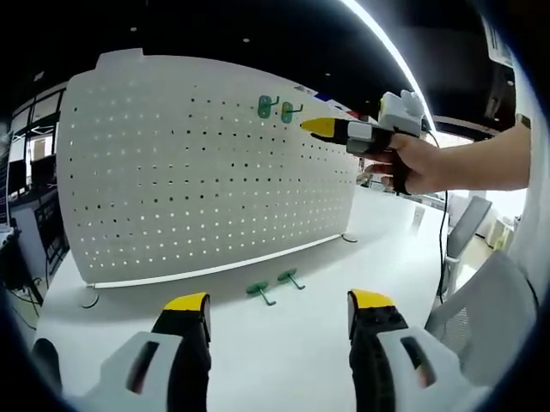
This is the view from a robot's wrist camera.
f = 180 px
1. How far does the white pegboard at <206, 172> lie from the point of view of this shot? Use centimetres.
27.1 cm
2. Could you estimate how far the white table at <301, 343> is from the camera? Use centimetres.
19.7 cm
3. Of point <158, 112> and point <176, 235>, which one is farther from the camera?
point <176, 235>
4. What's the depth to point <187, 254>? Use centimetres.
29.0 cm
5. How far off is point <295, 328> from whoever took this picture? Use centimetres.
22.4 cm
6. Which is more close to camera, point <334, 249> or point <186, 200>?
point <186, 200>
